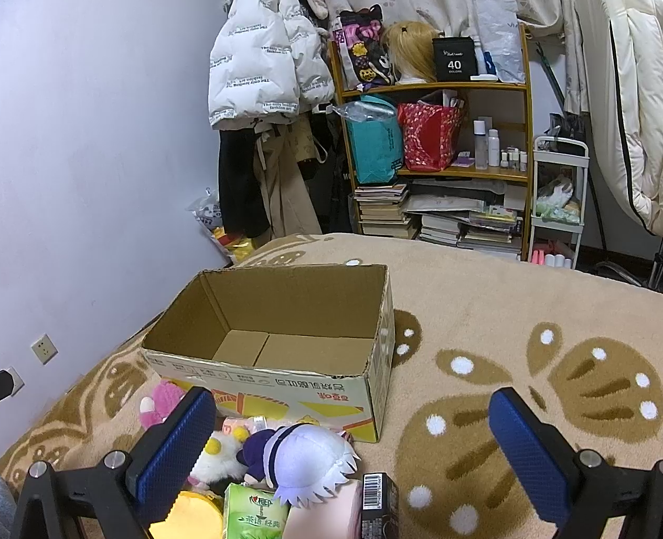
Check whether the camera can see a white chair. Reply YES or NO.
NO
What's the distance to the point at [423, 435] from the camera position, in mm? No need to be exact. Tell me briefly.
That's 271 mm.
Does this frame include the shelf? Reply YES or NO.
YES
